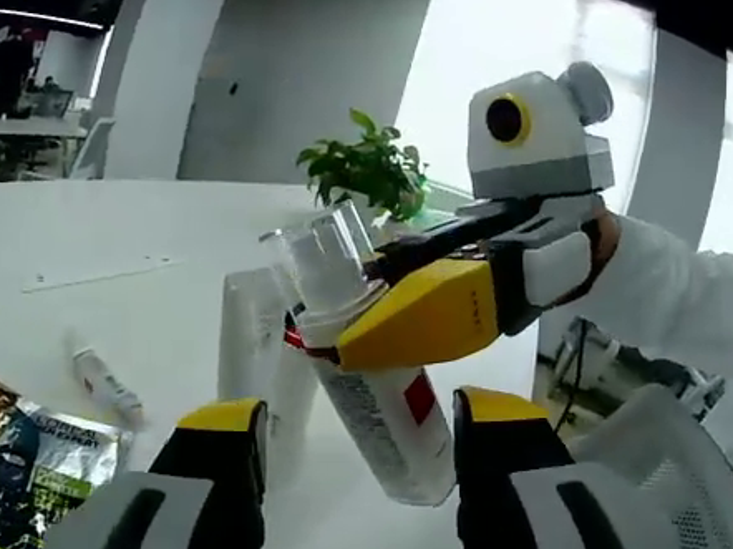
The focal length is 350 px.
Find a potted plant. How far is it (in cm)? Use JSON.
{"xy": [367, 166], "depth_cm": 95.3}
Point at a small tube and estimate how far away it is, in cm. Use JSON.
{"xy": [105, 382], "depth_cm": 22.2}
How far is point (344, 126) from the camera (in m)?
2.70
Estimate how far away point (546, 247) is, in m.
0.11
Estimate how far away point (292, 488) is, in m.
0.22
